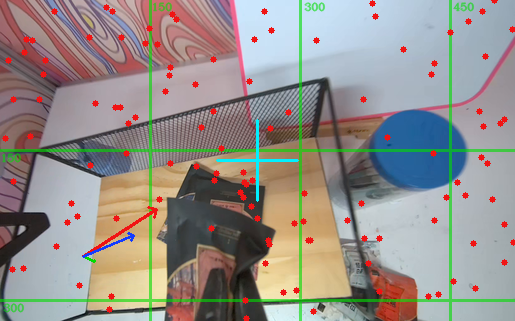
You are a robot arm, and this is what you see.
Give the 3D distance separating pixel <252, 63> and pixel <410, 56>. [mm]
224 millimetres
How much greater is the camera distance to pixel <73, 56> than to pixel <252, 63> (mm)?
192 millimetres
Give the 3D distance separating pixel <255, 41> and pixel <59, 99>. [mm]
628 millimetres
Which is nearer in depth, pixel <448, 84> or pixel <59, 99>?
pixel <448, 84>
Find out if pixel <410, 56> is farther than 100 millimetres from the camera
yes
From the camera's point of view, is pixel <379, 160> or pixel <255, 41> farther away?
pixel <255, 41>
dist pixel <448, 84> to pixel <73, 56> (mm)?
809 millimetres
